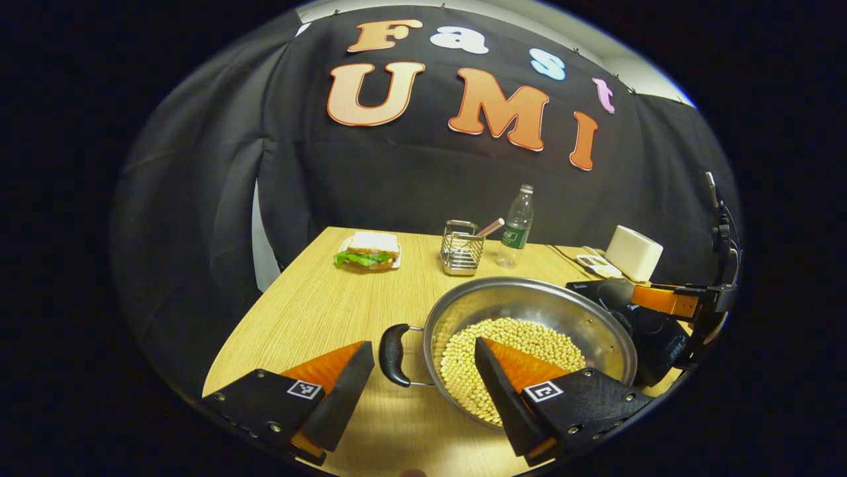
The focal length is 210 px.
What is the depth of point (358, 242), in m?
0.402
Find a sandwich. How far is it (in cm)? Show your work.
Location: (372, 252)
Edges: (346, 248), (399, 253)
Size in the image = √((399 − 346)² + (253 − 248)²) = 53 px
Actual size ≈ 10.2 cm
Distance = focal length × actual size / size in the image = 210 × 10.2 / 53 = 40.4 cm
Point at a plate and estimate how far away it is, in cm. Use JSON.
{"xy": [395, 265], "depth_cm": 40.9}
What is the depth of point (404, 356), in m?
0.216
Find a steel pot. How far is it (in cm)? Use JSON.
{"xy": [531, 300], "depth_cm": 27.7}
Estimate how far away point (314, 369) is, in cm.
9.0
